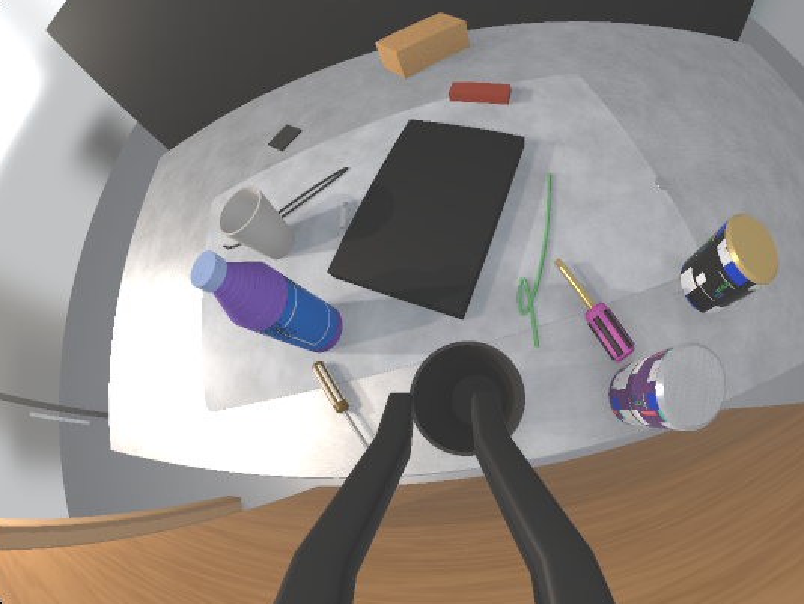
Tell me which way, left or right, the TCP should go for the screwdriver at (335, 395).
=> Left
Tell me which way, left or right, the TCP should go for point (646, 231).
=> Right
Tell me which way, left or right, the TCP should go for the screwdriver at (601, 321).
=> Right
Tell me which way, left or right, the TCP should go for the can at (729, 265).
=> Right
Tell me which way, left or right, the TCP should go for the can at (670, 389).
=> Right
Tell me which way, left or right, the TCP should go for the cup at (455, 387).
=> Right
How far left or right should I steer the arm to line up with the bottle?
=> 14.2 cm to the left
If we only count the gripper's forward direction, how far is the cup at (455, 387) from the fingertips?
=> Roughly 17.2 cm
